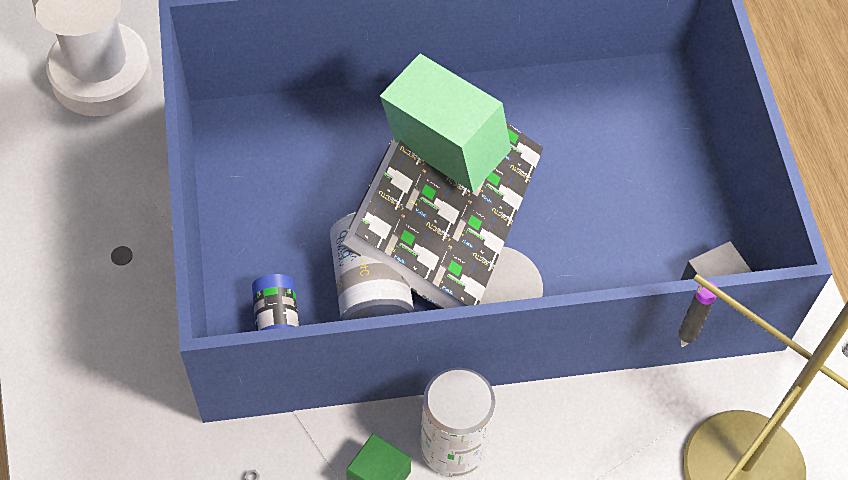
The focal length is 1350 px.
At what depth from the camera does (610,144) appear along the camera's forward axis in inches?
59.58

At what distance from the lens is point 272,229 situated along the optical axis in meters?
1.449

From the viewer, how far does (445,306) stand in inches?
54.20

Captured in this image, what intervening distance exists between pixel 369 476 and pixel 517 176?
1.200ft

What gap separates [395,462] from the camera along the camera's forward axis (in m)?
1.278

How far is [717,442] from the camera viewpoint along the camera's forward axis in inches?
52.39

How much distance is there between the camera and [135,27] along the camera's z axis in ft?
5.187

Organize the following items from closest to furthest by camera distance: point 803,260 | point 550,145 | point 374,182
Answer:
point 803,260, point 374,182, point 550,145

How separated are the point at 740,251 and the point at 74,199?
2.366 feet

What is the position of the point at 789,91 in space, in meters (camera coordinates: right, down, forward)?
(0.719, -0.292, 2.657)

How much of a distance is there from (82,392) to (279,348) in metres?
0.259

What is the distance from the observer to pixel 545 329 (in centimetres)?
126.5

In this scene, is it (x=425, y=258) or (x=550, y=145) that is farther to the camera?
(x=550, y=145)

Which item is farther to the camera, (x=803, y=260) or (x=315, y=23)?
(x=315, y=23)

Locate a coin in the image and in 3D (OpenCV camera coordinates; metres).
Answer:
(121,255), at (-0.320, 0.016, 1.430)

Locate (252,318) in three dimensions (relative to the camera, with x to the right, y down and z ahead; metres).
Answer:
(-0.177, 0.081, 1.397)

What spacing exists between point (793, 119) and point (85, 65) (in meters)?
1.585

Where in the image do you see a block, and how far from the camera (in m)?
(447, 122), 1.295 m

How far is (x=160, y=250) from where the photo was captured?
4.713ft
